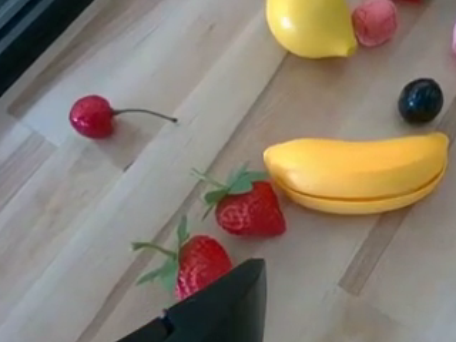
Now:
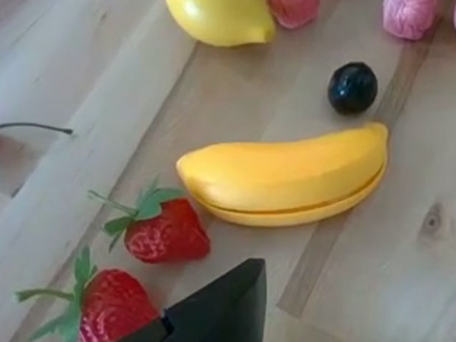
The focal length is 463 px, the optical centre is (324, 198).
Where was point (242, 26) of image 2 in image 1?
[329, 41]
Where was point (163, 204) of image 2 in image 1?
[253, 183]
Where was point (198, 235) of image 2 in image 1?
[277, 215]
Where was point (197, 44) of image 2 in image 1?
[286, 55]
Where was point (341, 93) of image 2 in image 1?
[410, 104]
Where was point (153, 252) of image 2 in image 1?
[240, 224]
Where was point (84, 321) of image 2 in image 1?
[181, 273]
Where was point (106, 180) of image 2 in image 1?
[202, 163]
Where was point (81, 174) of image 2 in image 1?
[182, 156]
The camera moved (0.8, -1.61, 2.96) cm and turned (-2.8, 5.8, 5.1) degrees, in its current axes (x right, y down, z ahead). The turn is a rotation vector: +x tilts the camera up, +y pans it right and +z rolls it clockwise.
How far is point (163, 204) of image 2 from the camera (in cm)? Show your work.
Match in image 1: (253, 183)
Lens distortion: small
With the camera's turn undone = (253, 183) rotated by (2.8, -5.8, -5.1) degrees = (202, 168)
Parallax in x = 202 - 163 = 39 px
Pixels from centre = 202 - 324 = -122 px
Depth = (focal length * move right - pixels from centre * move ahead) / parallax = (463 * 0.8 - (-122) * 2.96) / 39 = (370.4 - (-361.12)) / 39 = 731.52 / 39 = 18.8 cm
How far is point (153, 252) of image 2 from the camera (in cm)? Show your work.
Match in image 1: (240, 224)
Lens distortion: small
With the camera's turn undone = (240, 224) rotated by (2.8, -5.8, -5.1) degrees = (192, 211)
Parallax in y = 211 - 252 = -41 px
Pixels from centre = 211 - 198 = 13 px
Depth = (focal length * move down - pixels from centre * move ahead) / parallax = (463 * (-1.61) - 13 * 2.96) / (-41) = (-745.43 - 38.48) / (-41) = -783.91 / (-41) = 19.1 cm
